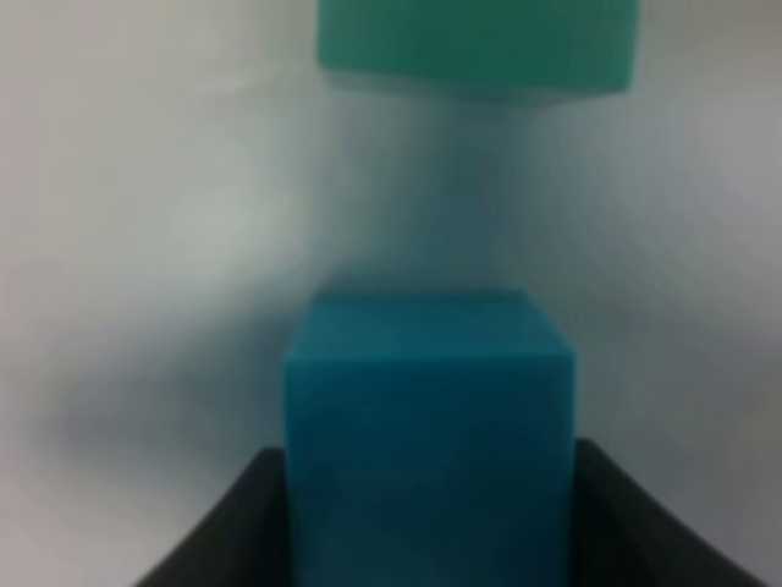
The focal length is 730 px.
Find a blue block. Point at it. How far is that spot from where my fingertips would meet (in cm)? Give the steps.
Where the fingertips would meet: pixel (417, 487), depth ~ 12.0 cm
Blue block: pixel (430, 446), depth ~ 10.8 cm
Ahead = object depth - fingertip depth = 10.8 - 12.0 = -1.2 cm
Right of the fingertips ~ 0.2 cm
Down from the fingertips ~ -0.9 cm
Total distance = sqrt(ahead**2 + right**2 + down**2) = sqrt((-1.2)**2 + 0.2**2 + (-0.9)**2) = 1.5 cm
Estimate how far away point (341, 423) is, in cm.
10.7
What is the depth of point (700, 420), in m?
0.14
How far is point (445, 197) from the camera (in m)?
0.13
